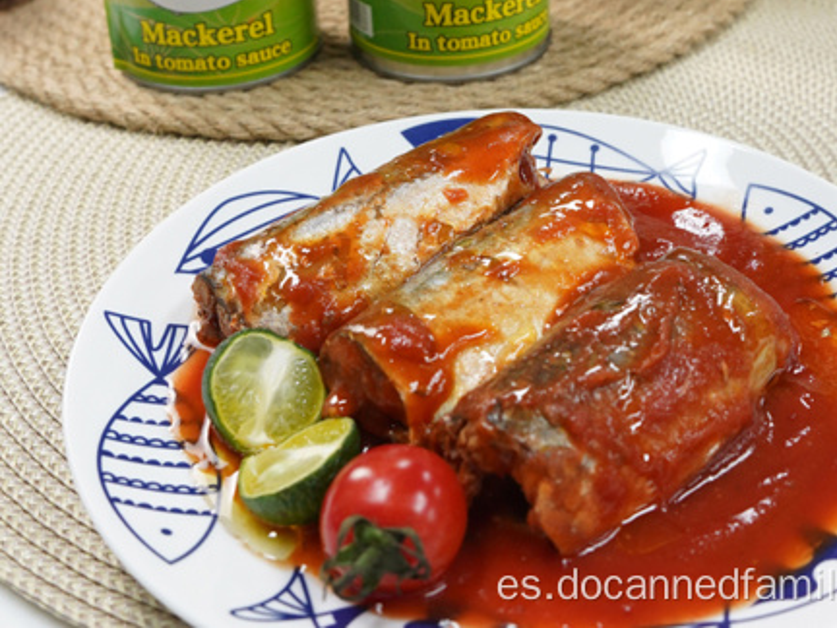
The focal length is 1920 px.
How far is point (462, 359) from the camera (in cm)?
49.4
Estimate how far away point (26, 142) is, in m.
0.665
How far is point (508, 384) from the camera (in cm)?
47.7
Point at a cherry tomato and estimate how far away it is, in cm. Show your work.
Pixel: (392, 522)
Edges: (341, 596), (436, 454)
Apparent span = √((436 - 341)² + (596 - 454)²) = 171 px
Physical span ≈ 4.0 cm
Distance = focal length · physical span / apparent span = 1920 · 4.0 / 171 = 44.9 cm
